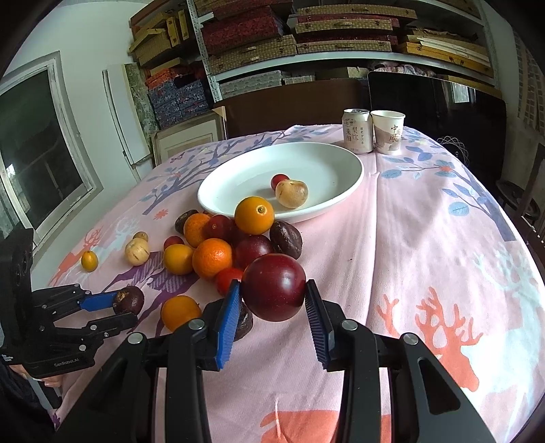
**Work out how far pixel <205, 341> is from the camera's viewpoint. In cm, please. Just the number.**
7.0

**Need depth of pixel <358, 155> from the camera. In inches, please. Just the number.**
14.9

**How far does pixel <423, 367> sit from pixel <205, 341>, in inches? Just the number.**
3.3

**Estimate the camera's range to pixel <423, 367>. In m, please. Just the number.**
0.049

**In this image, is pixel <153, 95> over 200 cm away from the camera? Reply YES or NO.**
NO

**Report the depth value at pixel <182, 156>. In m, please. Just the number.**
0.653

